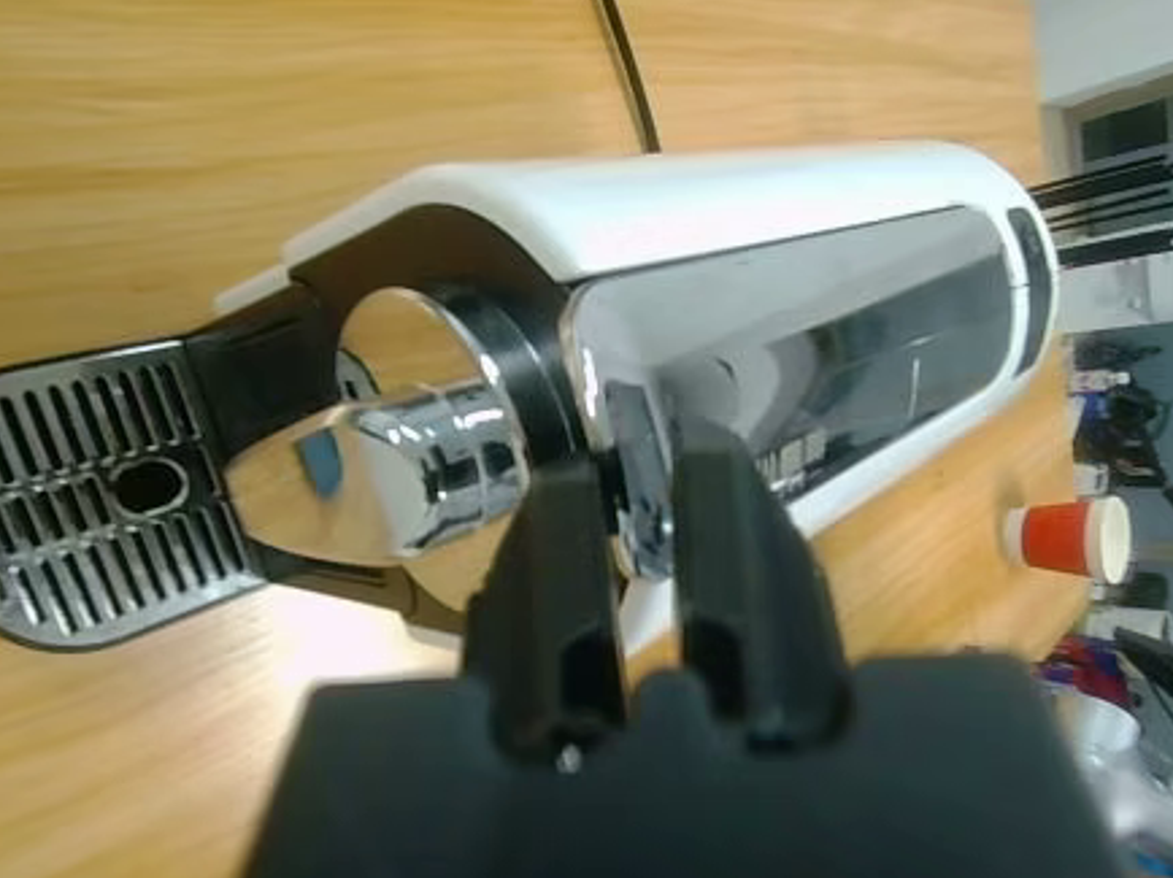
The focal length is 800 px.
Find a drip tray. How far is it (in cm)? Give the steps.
Pixel: (68, 484)
Edge pixels: (32, 366), (124, 637)
Size in pixels = sqrt((124 - 32)**2 + (637 - 366)**2) = 286 px
Actual size ~ 8.3 cm
Distance = focal length * actual size / size in pixels = 800 * 8.3 / 286 = 23.2 cm
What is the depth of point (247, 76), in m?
0.29
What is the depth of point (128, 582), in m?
0.24
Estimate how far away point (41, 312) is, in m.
0.25
